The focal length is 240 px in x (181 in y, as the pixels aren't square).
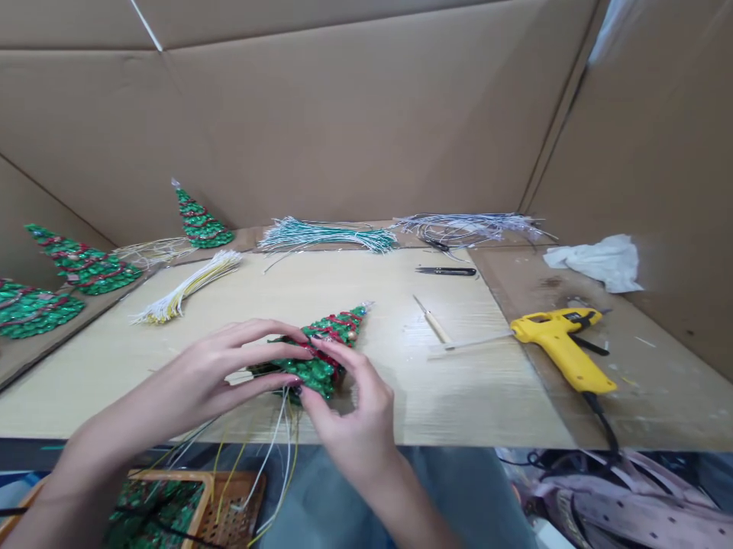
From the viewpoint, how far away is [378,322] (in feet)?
1.136

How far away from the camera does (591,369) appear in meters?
0.241

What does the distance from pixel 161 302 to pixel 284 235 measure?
307mm

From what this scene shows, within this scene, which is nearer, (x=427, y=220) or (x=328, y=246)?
(x=328, y=246)

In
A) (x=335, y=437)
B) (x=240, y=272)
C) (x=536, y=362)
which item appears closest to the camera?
(x=335, y=437)

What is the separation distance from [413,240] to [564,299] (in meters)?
0.300

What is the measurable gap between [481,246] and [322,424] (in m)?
0.474

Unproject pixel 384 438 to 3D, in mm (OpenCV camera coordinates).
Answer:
(14, 167, 181)

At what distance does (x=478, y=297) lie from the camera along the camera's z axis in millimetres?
374

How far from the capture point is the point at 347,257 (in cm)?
50.4

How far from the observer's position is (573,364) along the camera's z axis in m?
0.250

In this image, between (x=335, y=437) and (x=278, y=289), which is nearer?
(x=335, y=437)

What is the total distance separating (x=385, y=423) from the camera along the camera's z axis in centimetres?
18.4

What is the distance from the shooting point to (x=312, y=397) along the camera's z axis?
0.649ft

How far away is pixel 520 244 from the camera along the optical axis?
1.602 feet

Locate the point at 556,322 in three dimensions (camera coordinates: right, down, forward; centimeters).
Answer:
(22.4, 7.5, 28.4)

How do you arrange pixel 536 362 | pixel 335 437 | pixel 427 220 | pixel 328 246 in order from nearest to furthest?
pixel 335 437 → pixel 536 362 → pixel 328 246 → pixel 427 220

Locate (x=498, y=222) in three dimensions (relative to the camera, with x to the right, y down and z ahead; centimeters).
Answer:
(31.2, -16.4, 56.9)

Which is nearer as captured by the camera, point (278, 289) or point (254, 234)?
point (278, 289)

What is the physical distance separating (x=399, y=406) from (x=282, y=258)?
42.0 centimetres

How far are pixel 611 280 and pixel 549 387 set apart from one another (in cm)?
24.4

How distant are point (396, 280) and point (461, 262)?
0.450 ft

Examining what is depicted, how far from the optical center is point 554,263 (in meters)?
0.416
